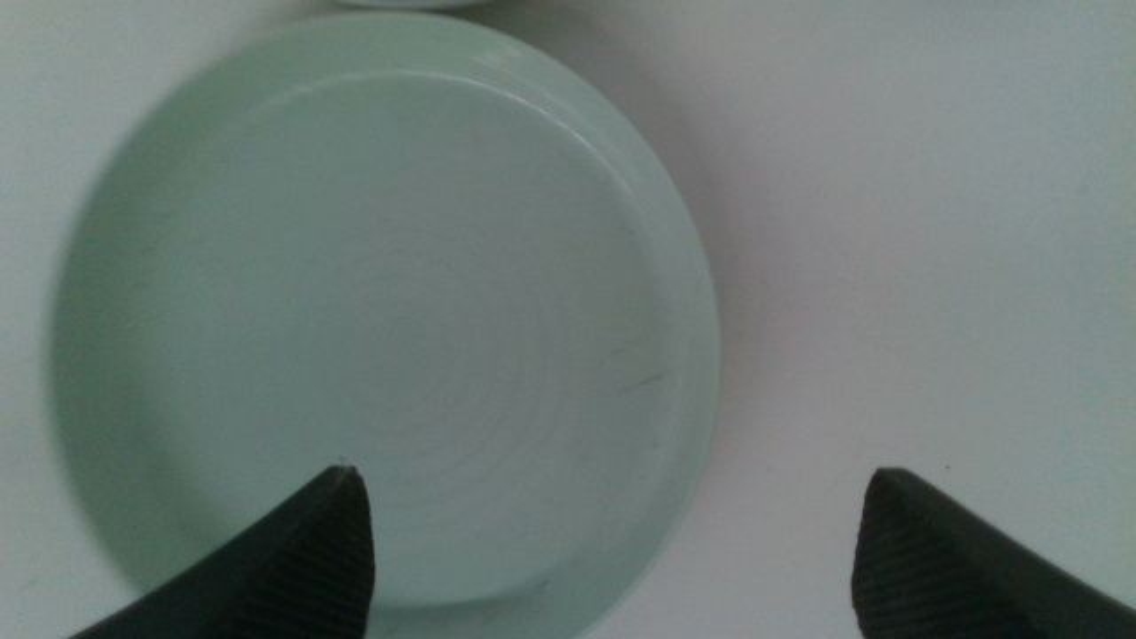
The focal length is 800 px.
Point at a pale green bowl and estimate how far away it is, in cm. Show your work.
Pixel: (384, 320)
Edge pixels: (50, 325), (717, 325)
Apparent span = 717 − 50 = 667 px
Physical span ≈ 19.1 cm
Distance from the camera = focal length × physical span ÷ apparent span = 800 × 19.1 ÷ 667 = 22.9 cm
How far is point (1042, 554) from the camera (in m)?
0.231
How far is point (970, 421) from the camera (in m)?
0.231
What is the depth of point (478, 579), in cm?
23.7
